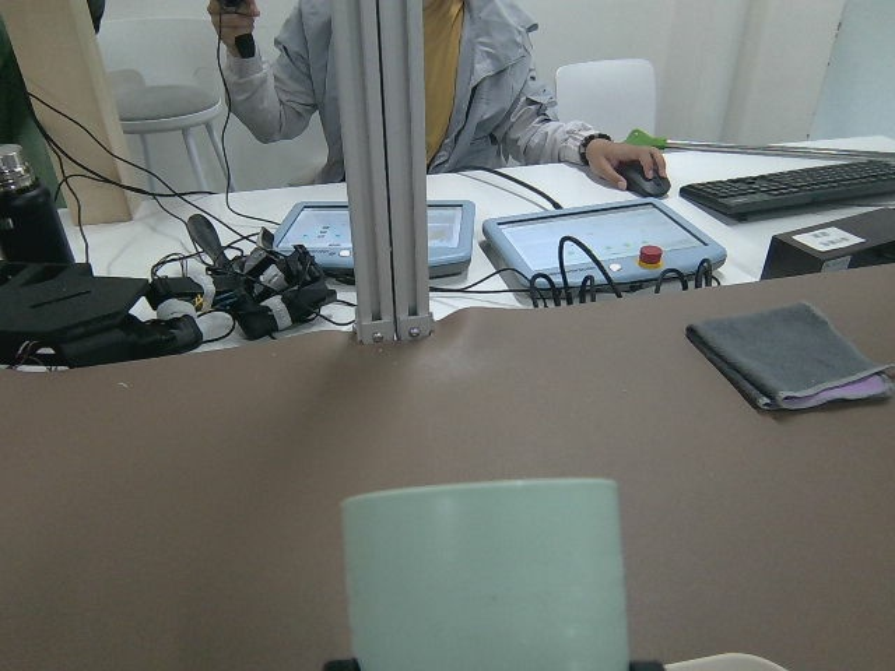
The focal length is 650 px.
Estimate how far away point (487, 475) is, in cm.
44.7
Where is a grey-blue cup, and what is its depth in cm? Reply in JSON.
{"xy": [495, 576], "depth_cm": 12.0}
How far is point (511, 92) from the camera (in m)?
1.331
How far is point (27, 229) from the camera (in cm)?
70.0
